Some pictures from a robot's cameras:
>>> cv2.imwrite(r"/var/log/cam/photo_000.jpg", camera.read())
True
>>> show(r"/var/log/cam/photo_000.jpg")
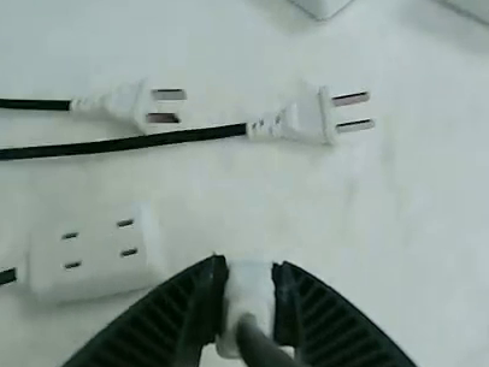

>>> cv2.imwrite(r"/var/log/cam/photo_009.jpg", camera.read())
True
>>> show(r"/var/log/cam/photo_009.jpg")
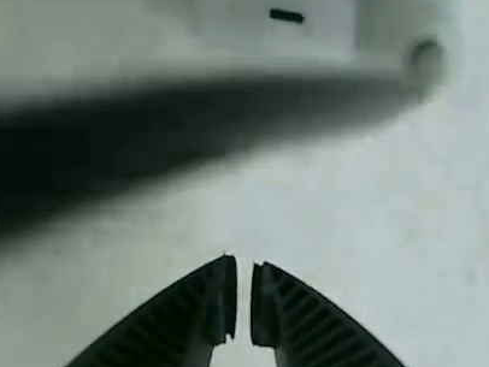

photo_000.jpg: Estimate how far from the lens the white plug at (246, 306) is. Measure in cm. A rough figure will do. 12 cm
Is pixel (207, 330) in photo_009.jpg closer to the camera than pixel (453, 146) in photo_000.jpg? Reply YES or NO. YES
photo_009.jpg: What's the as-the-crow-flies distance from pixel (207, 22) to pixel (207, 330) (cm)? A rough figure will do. 7 cm
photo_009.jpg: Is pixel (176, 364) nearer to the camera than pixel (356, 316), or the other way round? pixel (176, 364)
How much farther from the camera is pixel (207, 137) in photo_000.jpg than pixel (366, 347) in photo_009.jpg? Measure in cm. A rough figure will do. 13 cm
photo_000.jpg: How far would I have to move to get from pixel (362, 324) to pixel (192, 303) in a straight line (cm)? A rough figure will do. 4 cm
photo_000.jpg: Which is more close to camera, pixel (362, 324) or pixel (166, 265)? pixel (362, 324)
